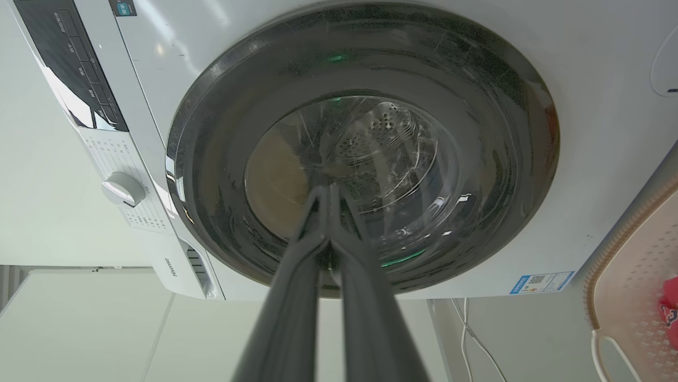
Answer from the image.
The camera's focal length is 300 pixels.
Find out if the spot at pixel <379, 23> is farther than 20 cm from the camera
1: Yes 2: No
1
how far away is the spot at pixel <473, 53> from the camera in this shot
1: 180.5 cm 2: 29.4 cm 3: 53.8 cm 4: 98.6 cm
2
the depth at the spot at pixel <226, 43>?
1: 30.5 cm 2: 16.5 cm
1
Depth to the spot at pixel <63, 312>, please.
1: 93.2 cm 2: 61.8 cm 3: 140.5 cm
3
From the spot at pixel <482, 211>, how far is the spot at pixel <226, 43>?
1: 39.4 cm 2: 73.3 cm
1
how far away is the spot at pixel <482, 211> from the camera in this shot
1: 44.4 cm 2: 20.7 cm
1
Measure the spot at pixel <214, 238> to the spot at pixel <379, 23>, straight line.
1: 6.2 cm 2: 20.0 cm 3: 35.9 cm 4: 11.1 cm
3
